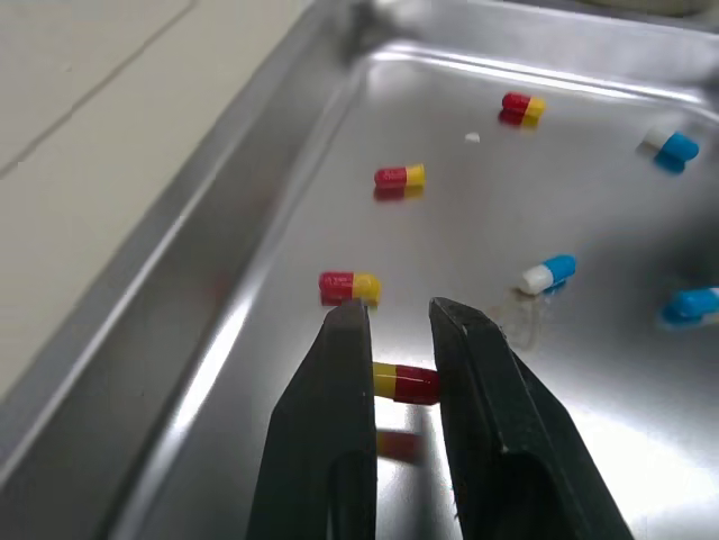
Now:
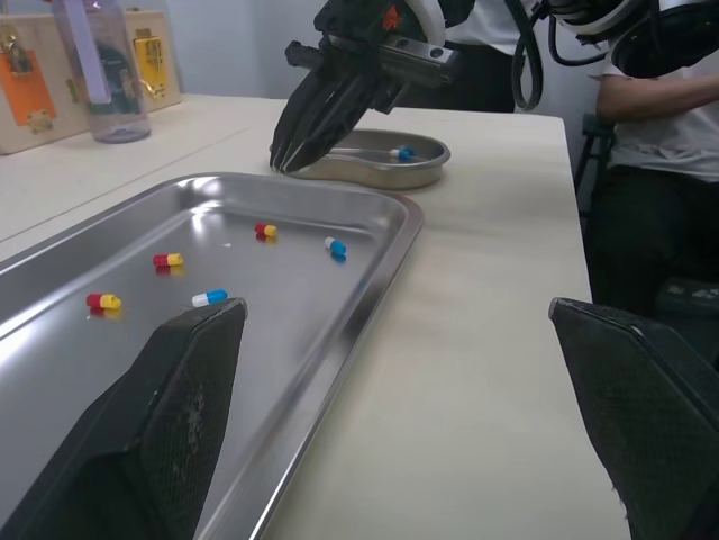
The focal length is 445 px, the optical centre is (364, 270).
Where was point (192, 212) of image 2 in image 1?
[373, 62]
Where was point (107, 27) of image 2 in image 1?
out of view
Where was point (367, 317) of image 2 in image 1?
out of view
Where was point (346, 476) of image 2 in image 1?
out of view
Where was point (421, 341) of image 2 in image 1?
out of view
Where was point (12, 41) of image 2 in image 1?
out of view
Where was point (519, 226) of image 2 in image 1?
out of view
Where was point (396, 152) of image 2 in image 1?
out of view
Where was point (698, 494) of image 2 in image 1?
on the gripper
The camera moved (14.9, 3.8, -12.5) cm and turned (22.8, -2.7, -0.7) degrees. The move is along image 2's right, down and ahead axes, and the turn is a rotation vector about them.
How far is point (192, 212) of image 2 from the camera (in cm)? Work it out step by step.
In image 1: (373, 62)
Lens distortion: small
With the camera's turn undone = (373, 62) rotated by (-22.8, 2.7, 0.7) degrees = (394, 253)
Parallax in x = 394 - 192 = 202 px
Pixels from centre = 394 - 364 = 30 px
Depth = (focal length * move right - pixels from centre * move ahead) / parallax = (445 * 14.9 - 30 * (-12.5)) / 202 = (6630.5 - (-375)) / 202 = 7005.5 / 202 = 34.7 cm
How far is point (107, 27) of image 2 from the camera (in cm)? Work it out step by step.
In image 1: out of view, so can't triangulate
Depth ~ 48.7 cm
